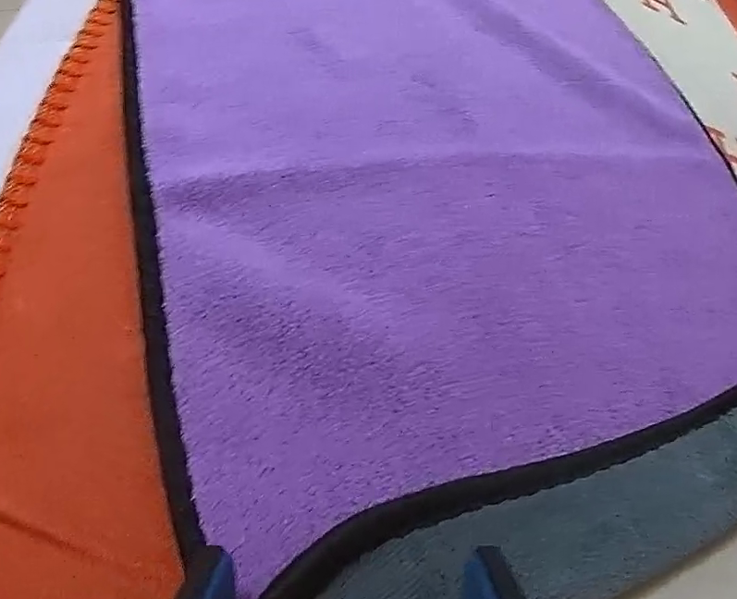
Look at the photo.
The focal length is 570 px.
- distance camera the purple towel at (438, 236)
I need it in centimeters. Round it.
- 19 cm
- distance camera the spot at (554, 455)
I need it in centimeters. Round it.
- 16 cm
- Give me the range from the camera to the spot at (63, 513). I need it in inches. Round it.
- 5 in
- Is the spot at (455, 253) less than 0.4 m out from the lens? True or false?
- true
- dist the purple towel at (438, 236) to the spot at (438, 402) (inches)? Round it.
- 2 in
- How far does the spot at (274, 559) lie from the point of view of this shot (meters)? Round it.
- 0.13 m
